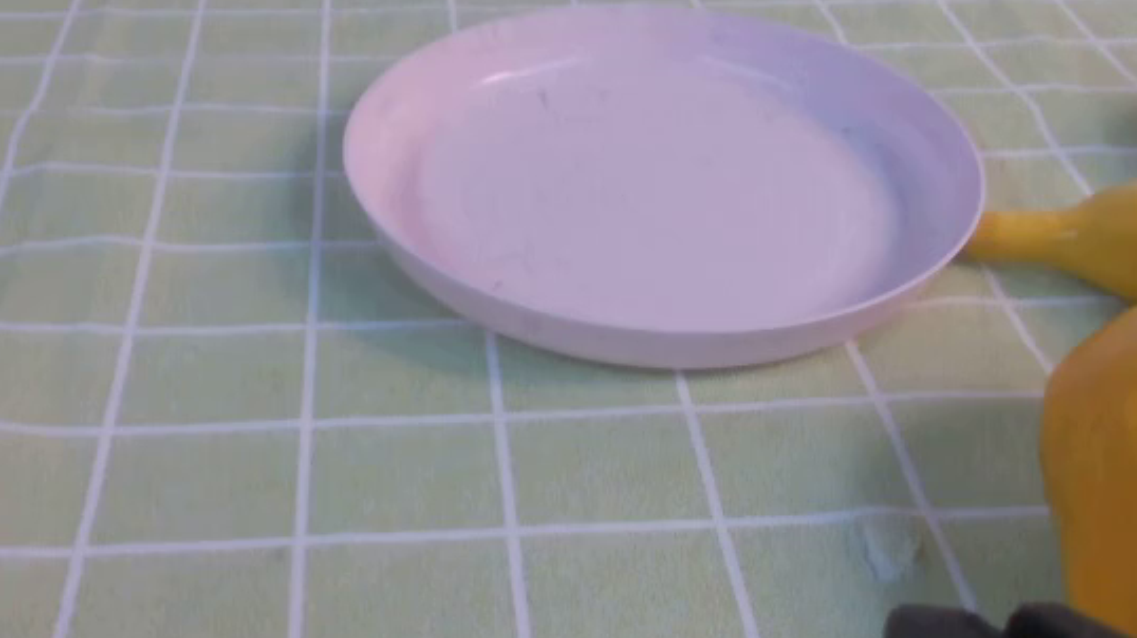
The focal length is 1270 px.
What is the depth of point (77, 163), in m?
0.41
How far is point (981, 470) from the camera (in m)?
0.31
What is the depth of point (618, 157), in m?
0.41
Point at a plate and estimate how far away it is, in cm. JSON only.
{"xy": [656, 186], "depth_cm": 40.0}
